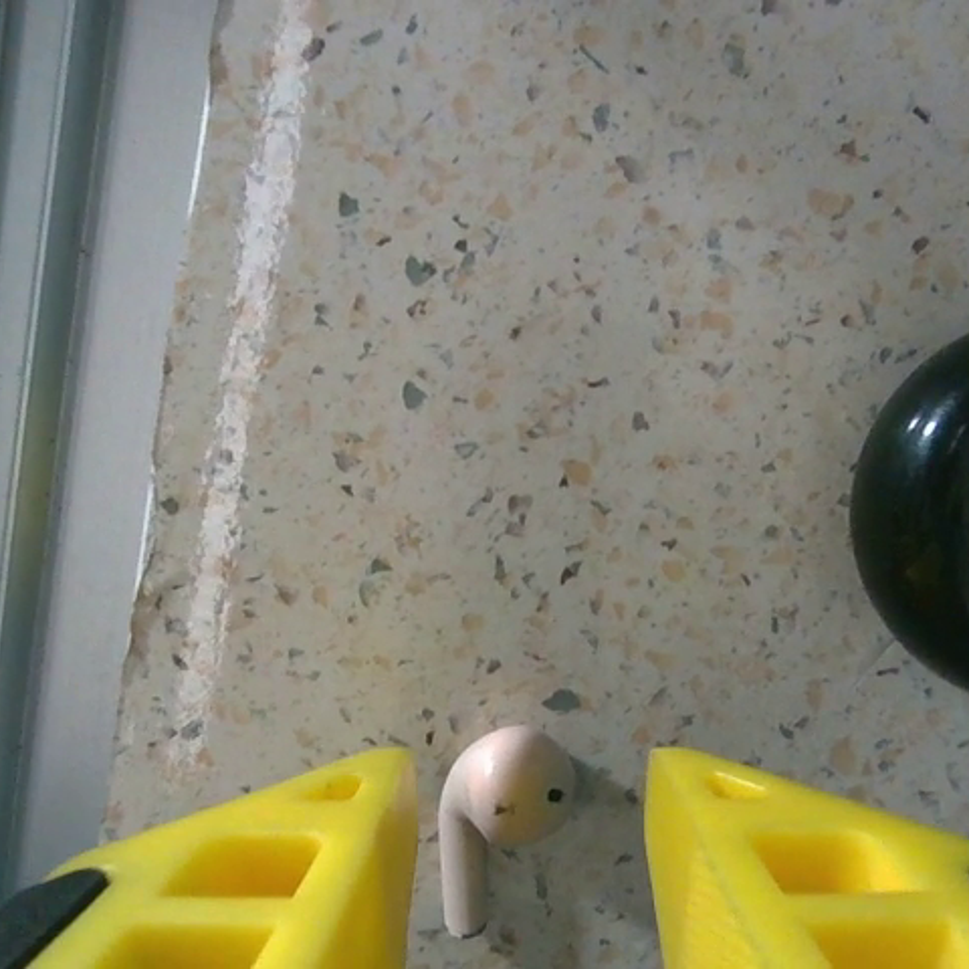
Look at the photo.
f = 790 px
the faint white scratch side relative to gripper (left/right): left
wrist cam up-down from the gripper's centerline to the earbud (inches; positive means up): -0.4
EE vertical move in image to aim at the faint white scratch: up
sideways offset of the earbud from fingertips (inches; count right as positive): -0.1
